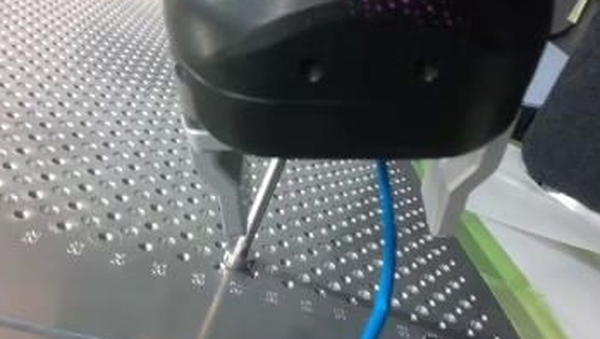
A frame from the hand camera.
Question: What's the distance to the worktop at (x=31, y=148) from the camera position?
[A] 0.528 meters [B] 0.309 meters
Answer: [B] 0.309 meters

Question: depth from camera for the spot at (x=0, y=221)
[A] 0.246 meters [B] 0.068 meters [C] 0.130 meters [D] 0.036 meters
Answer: [A] 0.246 meters

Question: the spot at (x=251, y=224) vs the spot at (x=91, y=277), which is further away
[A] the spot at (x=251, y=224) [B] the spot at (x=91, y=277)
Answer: [A] the spot at (x=251, y=224)

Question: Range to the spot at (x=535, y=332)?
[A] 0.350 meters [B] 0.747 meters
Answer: [A] 0.350 meters

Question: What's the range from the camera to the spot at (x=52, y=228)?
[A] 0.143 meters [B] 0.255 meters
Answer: [B] 0.255 meters

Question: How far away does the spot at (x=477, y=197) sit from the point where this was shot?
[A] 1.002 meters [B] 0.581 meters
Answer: [B] 0.581 meters

